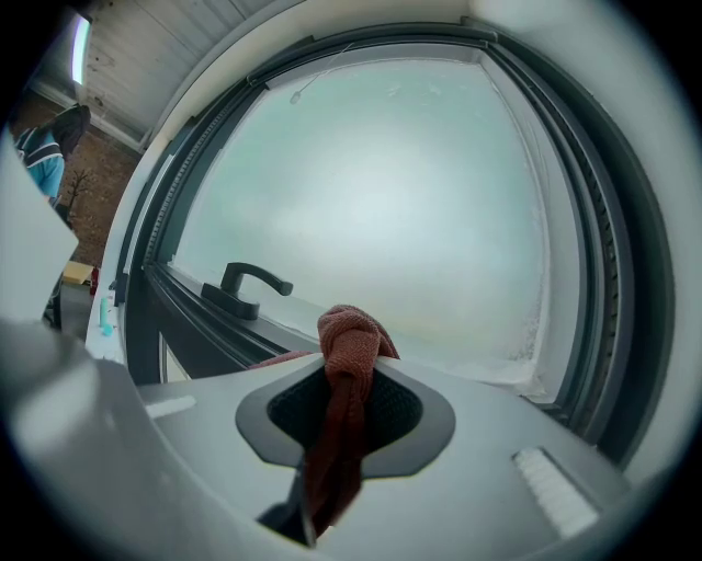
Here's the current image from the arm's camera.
Query: I want to know how far the spot at pixel (368, 388) is from the spot at pixel (452, 322). Measure in millimetres. Just the number.
Result: 114
Query: which is nearer, the spot at pixel (362, 210) or the spot at pixel (452, 322)
Result: spot at pixel (452, 322)
Query: If you stretched a string from the spot at pixel (350, 156) straight to the spot at pixel (281, 220), how long would it be (millimetres)? Just the number.
Result: 142
Query: Estimate how far from the lens the spot at pixel (316, 205) is. Measure in millimetres. Just the number.
Result: 215
Query: Camera-to-spot at pixel (281, 220) range (millimetres)? Just the number.
Result: 228
Query: Measure the spot at pixel (349, 168) to the spot at pixel (316, 205), straight line. Measure in millimetres. Just the number.
Result: 73
Query: delta depth the spot at pixel (350, 156) vs the spot at pixel (368, 388) (millimetres)? Just the number.
Result: 138
Query: Please tell me the depth of the spot at pixel (349, 168) as seen from the camera. Measure in millimetres. Just the number.
Result: 212
